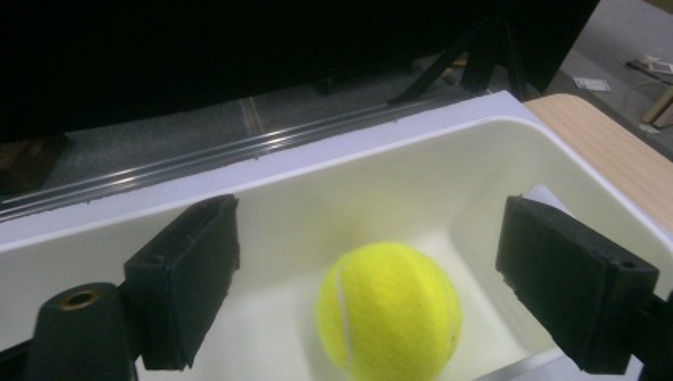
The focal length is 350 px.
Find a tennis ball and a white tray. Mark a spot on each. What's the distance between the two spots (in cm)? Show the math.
Tennis ball: at (391, 316), depth ≈ 13.9 cm
White tray: at (373, 170), depth ≈ 15.7 cm
Difference in the image plane ≈ 6.0 cm
Depth difference = 15.7 - 13.9 = 1.8 cm
Total distance = √(difference in the image plane² + depth difference²) = √(6.0² + 1.8²) = 6.3 cm
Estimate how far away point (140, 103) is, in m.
1.04
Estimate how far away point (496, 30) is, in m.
1.18
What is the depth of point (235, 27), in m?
0.95
